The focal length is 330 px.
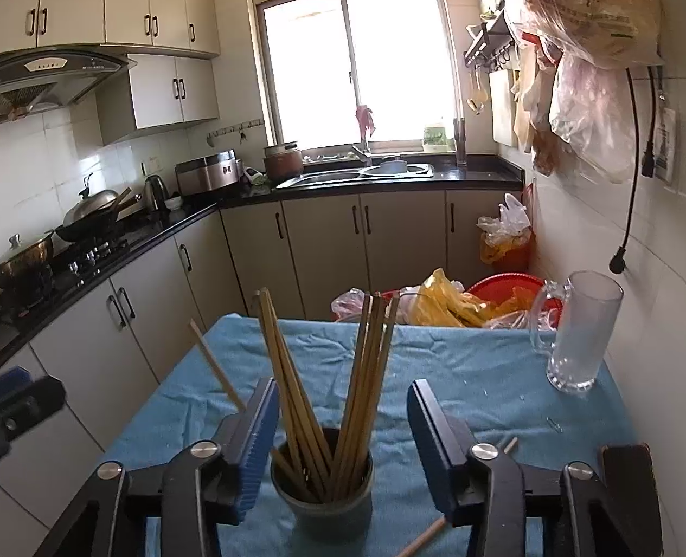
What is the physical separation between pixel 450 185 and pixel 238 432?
1367mm

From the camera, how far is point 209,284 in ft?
5.016

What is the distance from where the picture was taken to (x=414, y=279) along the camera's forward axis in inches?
60.33

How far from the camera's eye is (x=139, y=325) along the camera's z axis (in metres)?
1.088

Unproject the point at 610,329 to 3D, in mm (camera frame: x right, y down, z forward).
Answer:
(336, 57, 315)

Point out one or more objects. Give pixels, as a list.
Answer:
- grey cup [325,500]
- glass mug [584,337]

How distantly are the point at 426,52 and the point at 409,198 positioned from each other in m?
1.017

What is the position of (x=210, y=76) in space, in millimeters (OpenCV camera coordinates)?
(-851, -1329, 1748)

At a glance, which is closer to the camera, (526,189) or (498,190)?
(526,189)

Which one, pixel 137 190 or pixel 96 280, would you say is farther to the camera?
pixel 137 190

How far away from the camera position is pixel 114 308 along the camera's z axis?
3.189ft

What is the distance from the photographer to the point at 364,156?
167.0 centimetres

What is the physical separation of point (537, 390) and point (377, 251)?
1167mm

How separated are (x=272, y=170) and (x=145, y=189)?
2.536ft

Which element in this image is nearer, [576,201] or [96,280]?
[576,201]

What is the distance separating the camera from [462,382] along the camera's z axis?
42.4cm

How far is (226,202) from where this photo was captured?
1.584 meters

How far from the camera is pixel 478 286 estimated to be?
2.989ft
